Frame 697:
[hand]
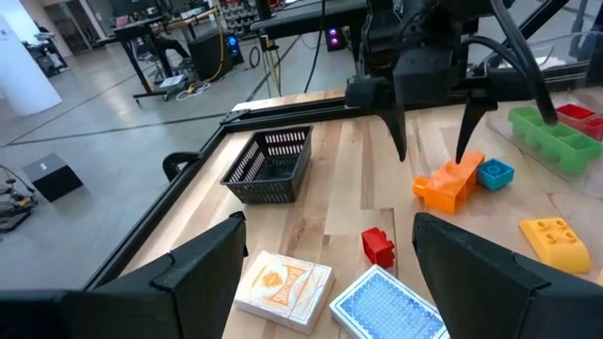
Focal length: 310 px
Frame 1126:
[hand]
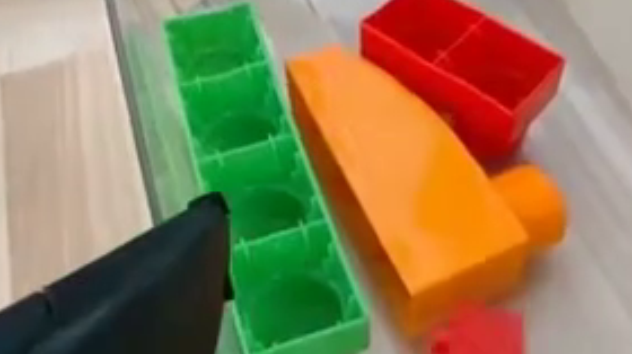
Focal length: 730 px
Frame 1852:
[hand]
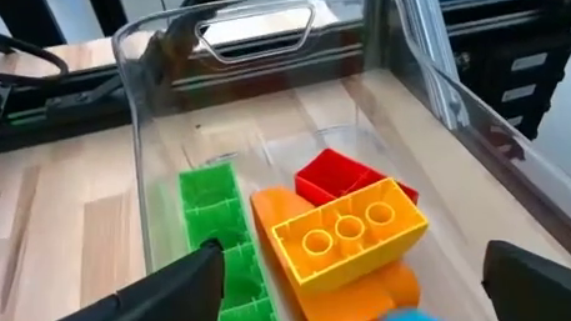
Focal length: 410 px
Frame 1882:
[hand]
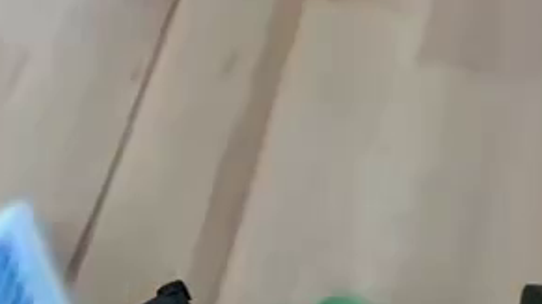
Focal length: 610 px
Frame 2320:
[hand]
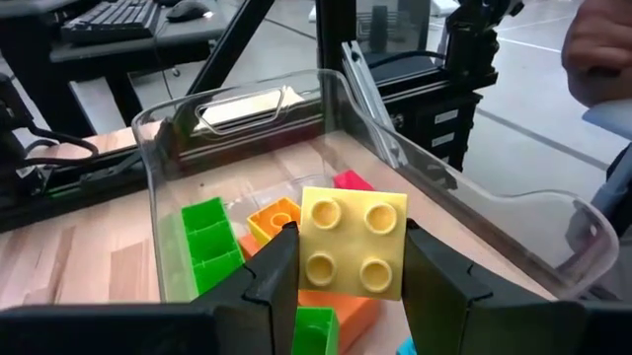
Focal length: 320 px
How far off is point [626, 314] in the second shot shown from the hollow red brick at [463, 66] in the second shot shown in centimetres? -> 9.2
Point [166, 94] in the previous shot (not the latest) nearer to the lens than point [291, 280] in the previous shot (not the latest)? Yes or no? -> No
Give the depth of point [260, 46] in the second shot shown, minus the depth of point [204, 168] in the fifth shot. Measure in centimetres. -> -11.5
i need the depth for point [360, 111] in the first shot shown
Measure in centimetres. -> 62.1
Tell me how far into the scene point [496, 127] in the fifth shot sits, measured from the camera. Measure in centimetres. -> 199.8
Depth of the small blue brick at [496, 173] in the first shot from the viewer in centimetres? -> 37.0
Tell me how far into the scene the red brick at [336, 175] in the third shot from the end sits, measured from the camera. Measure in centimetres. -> 22.9
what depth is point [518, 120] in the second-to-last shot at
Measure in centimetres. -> 20.2
